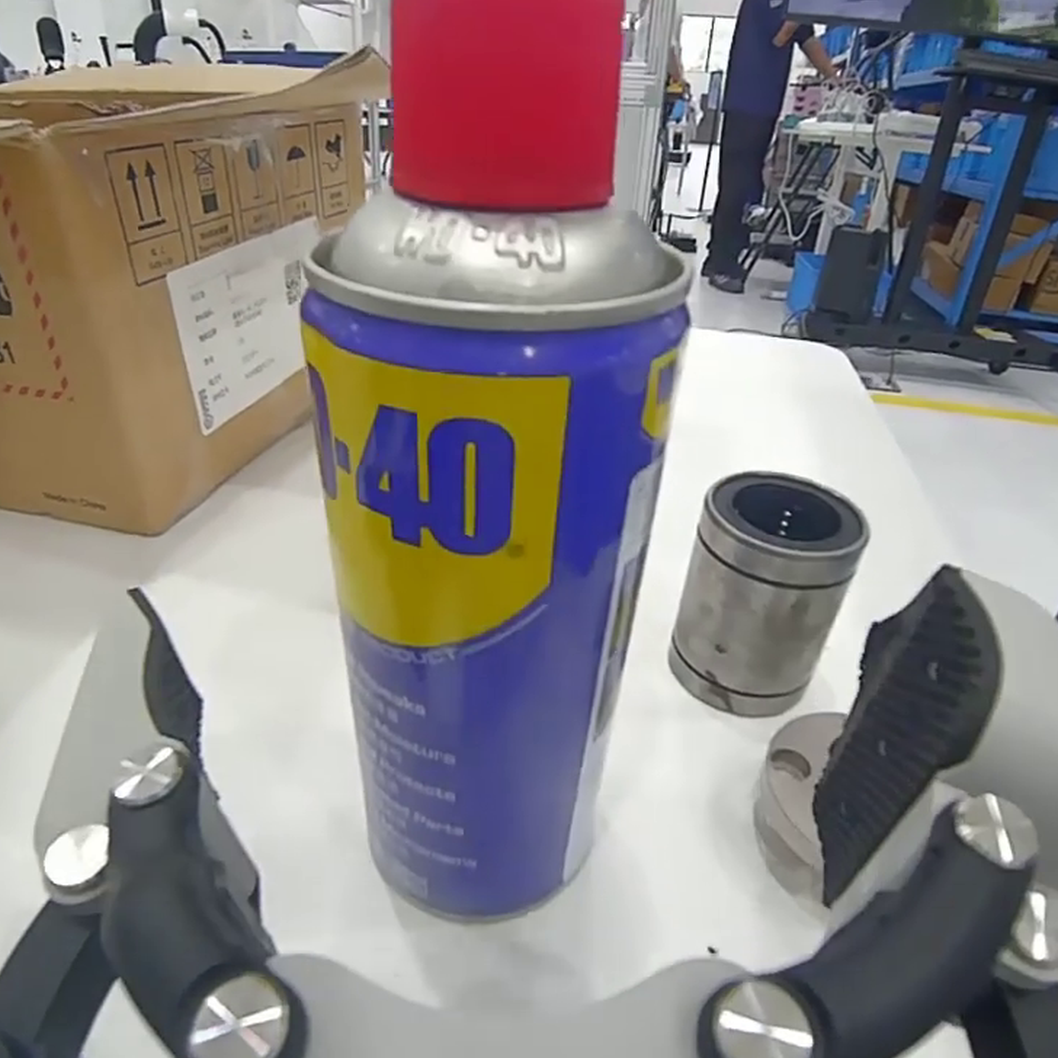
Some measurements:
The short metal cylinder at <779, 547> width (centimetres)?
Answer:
4.8 centimetres
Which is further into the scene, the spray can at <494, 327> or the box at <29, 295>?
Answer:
the box
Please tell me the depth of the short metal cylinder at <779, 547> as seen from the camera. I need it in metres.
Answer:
0.207 metres
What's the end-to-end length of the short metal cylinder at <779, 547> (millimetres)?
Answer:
85 millimetres
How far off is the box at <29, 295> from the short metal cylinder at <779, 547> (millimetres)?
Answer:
282 millimetres
